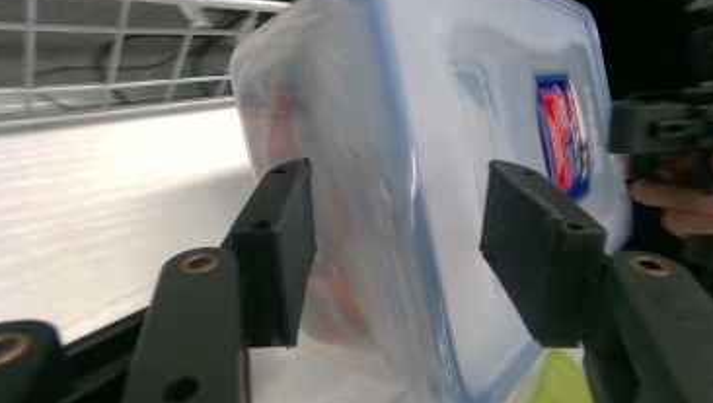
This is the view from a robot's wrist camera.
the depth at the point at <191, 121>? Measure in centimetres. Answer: 18.9cm.
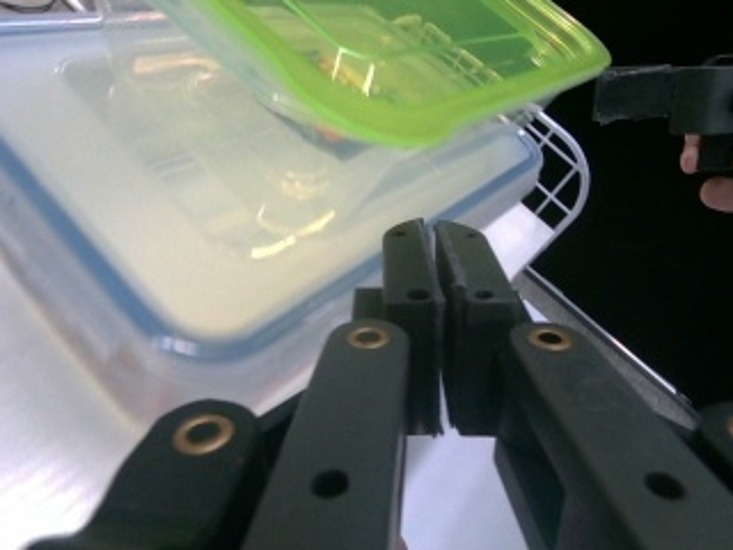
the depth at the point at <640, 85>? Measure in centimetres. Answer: 21.6cm.
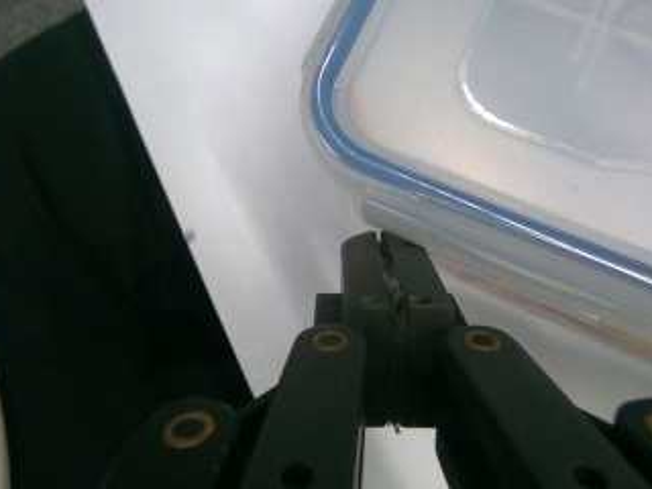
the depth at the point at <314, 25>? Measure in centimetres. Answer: 17.1cm.
